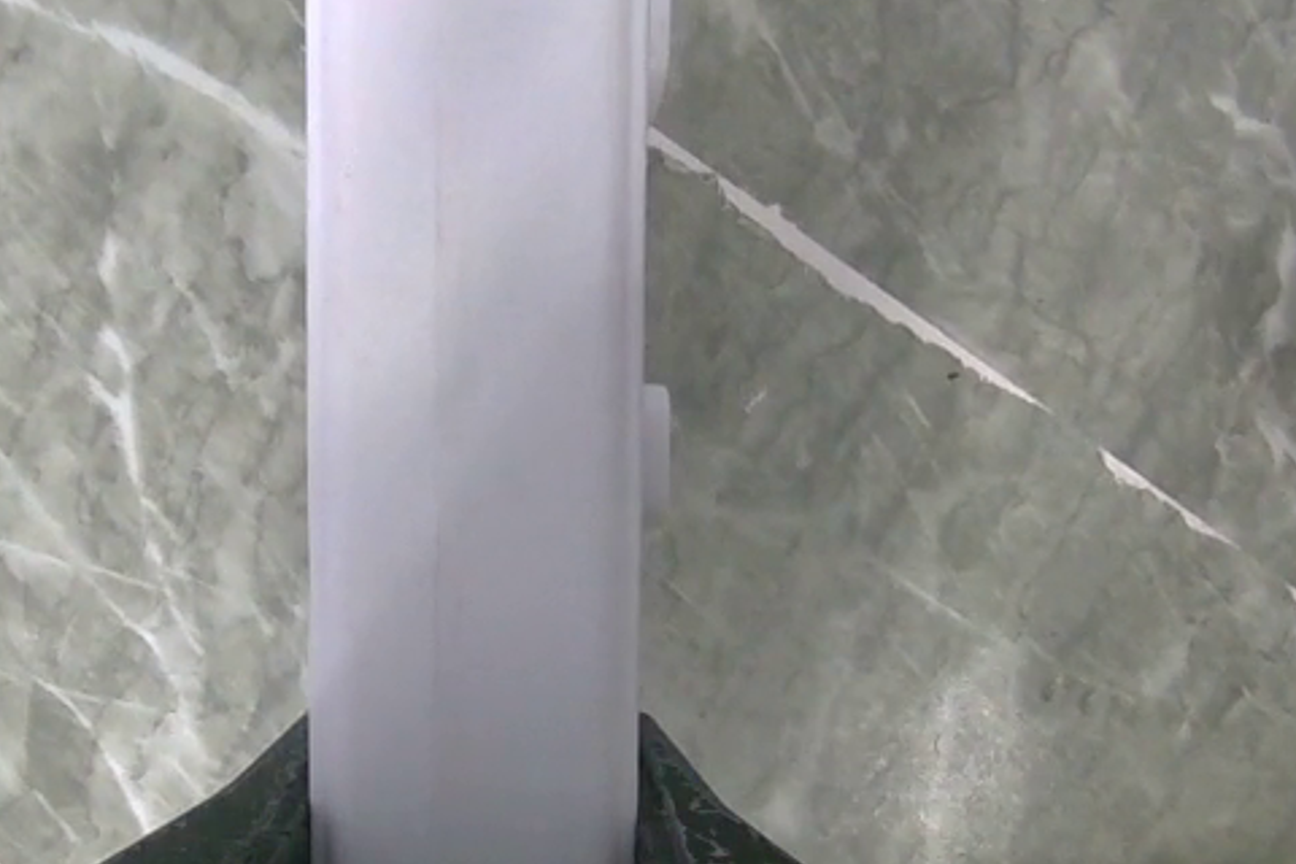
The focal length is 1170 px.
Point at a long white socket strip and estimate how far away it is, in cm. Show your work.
Location: (479, 63)
Edges: (311, 588), (638, 588)
Span in the image = 638 - 311 = 327 px
Actual span ≈ 3.0 cm
Depth = focal length × actual span / span in the image = 1170 × 3.0 / 327 = 10.7 cm
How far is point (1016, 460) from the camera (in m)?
0.194
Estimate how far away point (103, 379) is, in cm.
20.1
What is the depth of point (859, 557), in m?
0.199
